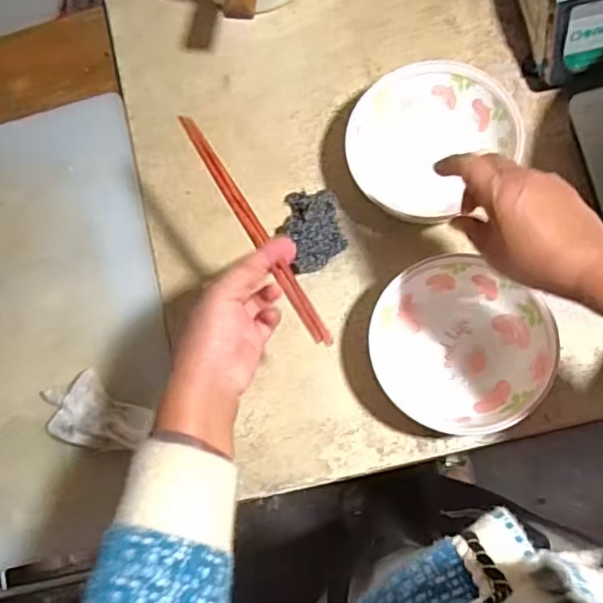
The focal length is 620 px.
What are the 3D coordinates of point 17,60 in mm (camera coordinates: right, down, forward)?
(-366, -309, 807)

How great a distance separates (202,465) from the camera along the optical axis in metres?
0.419

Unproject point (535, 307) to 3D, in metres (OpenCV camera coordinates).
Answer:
(0.227, 0.007, 0.615)

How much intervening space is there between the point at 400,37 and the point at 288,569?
107.2 cm

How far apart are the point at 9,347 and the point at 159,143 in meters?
0.298

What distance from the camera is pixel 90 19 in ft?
2.621

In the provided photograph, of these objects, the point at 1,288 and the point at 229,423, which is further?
the point at 1,288

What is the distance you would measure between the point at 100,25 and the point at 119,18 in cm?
2.6

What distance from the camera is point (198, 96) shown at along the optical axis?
2.509ft

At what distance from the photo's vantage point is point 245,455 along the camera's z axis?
65.0 centimetres

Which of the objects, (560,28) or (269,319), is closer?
(269,319)

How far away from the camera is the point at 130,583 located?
0.376 meters

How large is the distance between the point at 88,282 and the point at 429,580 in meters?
0.505

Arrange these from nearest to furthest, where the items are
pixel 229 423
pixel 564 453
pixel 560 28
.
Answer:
pixel 229 423
pixel 560 28
pixel 564 453

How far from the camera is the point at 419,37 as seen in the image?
0.761 meters

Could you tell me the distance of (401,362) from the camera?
63.5 cm

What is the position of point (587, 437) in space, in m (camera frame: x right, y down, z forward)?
(0.545, 0.262, 1.191)

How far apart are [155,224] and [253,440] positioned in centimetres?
27.9

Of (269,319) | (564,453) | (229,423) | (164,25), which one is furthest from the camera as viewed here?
(564,453)

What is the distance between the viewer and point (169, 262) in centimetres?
71.7

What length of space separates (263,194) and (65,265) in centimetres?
24.3

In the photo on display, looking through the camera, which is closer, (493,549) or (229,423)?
(493,549)

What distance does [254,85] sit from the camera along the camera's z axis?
2.501ft
